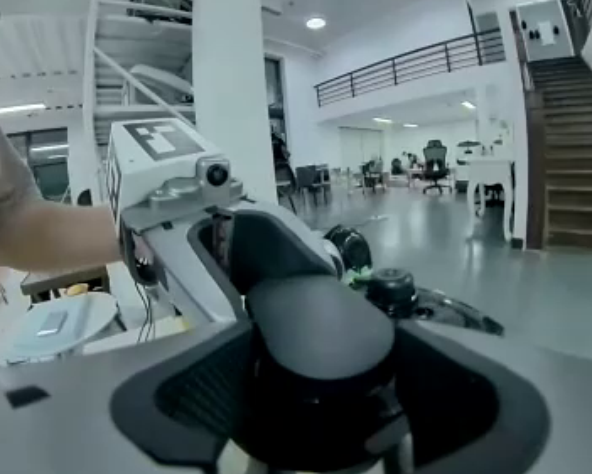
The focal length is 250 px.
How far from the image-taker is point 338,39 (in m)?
6.268

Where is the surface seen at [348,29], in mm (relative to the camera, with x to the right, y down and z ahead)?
(1432, -6041, 5821)

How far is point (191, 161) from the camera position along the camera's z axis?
7.30 inches

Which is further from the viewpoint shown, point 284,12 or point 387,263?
point 284,12

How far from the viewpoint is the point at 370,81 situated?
5.960 metres

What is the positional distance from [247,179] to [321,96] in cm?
750.5

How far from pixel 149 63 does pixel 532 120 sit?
277.4 cm

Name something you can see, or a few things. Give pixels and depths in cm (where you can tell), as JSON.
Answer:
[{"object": "bare forearm", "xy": [37, 235]}, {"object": "white column", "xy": [231, 54], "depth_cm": 87.5}, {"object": "black handle", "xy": [321, 343]}, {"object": "small black knob", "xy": [390, 289]}]

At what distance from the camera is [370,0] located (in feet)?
15.276

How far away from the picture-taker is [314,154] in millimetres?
7426

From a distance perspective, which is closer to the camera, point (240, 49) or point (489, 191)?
point (240, 49)

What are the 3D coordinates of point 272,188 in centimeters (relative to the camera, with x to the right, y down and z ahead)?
(-10.5, -21.1, 109.0)

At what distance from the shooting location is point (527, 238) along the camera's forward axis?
161.6 centimetres

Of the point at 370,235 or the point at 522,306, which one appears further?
the point at 370,235

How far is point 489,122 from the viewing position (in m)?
4.188

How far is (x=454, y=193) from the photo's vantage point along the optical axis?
4502 millimetres

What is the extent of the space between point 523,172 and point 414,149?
5400 mm

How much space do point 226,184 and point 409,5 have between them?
7.928 metres
